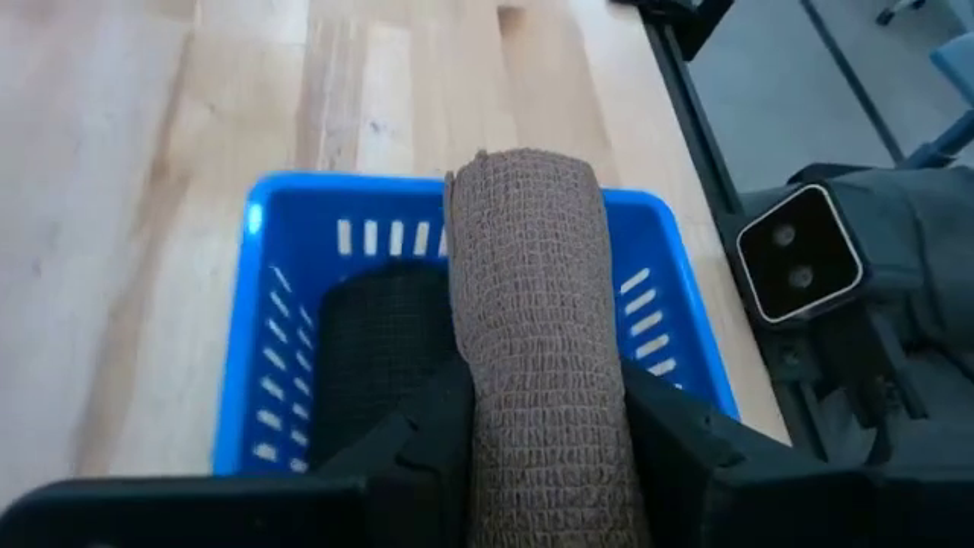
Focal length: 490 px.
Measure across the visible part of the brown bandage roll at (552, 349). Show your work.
True size ≈ 2.9 cm
Edges: (465, 357), (615, 345)
Size in the image = √((615 − 465)² + (357 − 345)²) = 150 px
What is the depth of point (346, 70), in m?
0.22
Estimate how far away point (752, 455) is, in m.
0.06
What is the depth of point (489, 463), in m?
0.08
